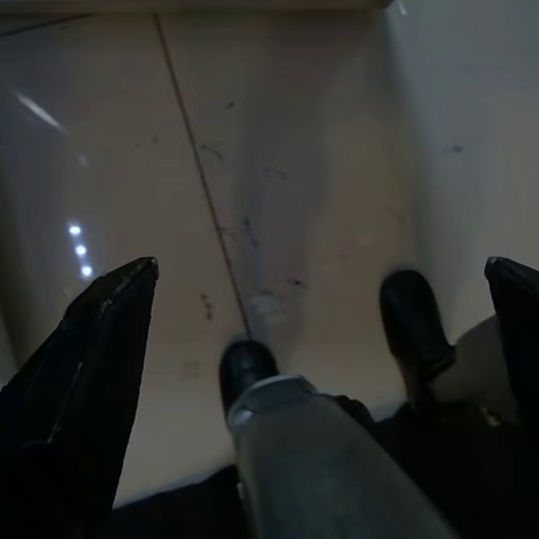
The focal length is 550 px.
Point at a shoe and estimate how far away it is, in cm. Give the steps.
Pixel: (246, 361)
Edges: (220, 385), (268, 349)
Size in the image = √((268 - 220)² + (385 - 349)²) = 60 px
True size ≈ 6.3 cm
Depth = focal length × true size / size in the image = 550 × 6.3 / 60 = 57.8 cm
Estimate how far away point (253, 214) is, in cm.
60.2
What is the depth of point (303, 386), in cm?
39.0
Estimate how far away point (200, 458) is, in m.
0.58
